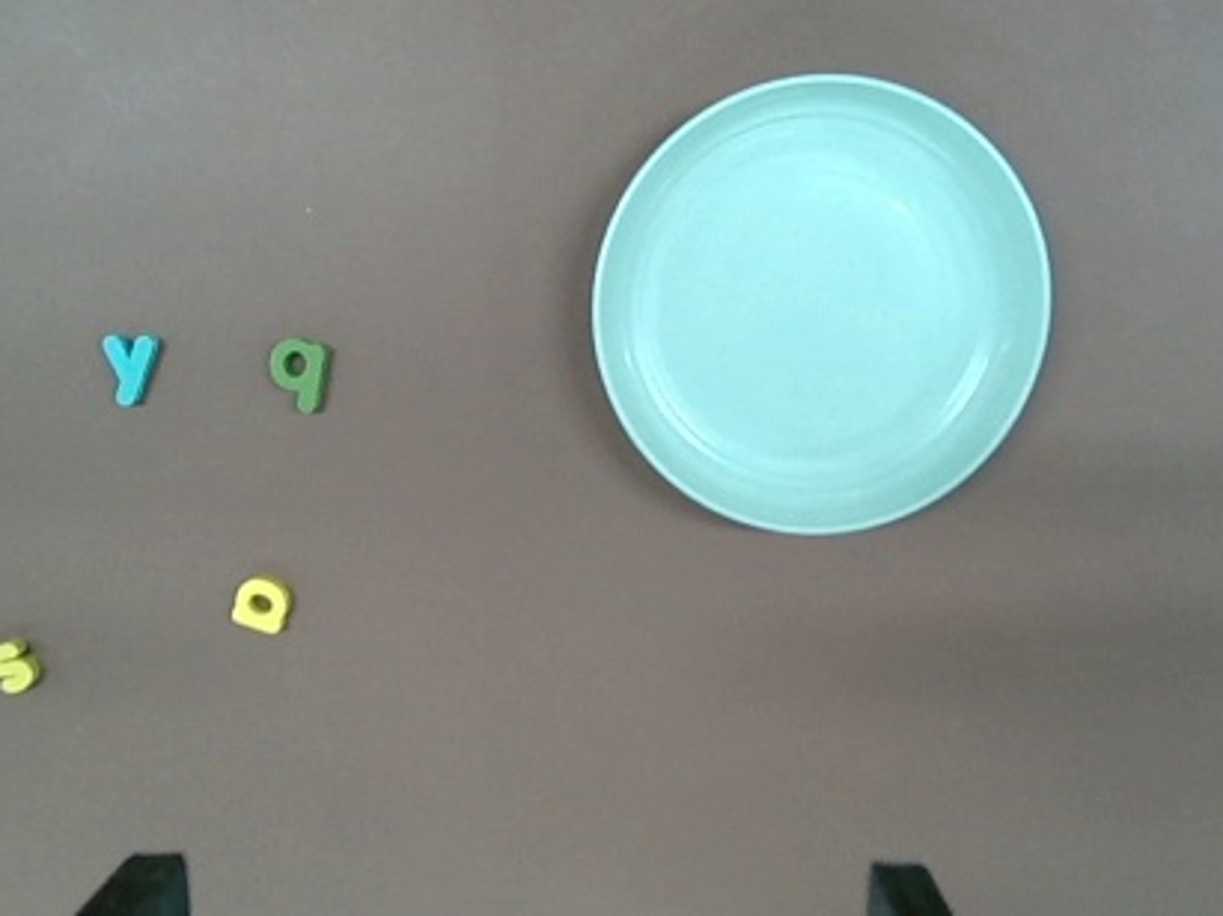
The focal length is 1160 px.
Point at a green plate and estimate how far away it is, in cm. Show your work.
Position in the image: (822, 304)
Endpoints: (593, 304), (1051, 304)
Apparent size = 1051 − 593 = 458 px
Actual size ≈ 19.8 cm
Depth = focal length × actual size ÷ apparent size = 1160 × 19.8 ÷ 458 = 50.1 cm
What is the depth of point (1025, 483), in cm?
53.9
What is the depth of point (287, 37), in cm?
50.4
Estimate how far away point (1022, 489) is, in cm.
54.0
